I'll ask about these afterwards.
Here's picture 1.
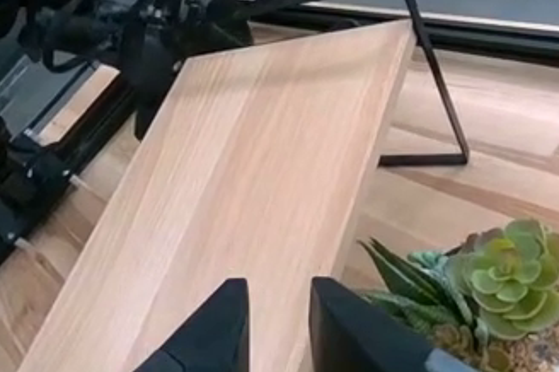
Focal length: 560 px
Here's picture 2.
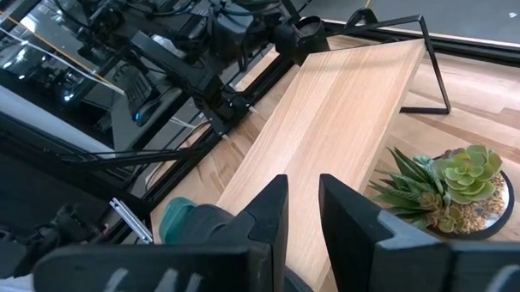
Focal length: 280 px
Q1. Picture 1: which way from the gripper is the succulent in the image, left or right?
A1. right

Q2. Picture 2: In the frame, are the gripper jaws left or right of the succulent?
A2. left

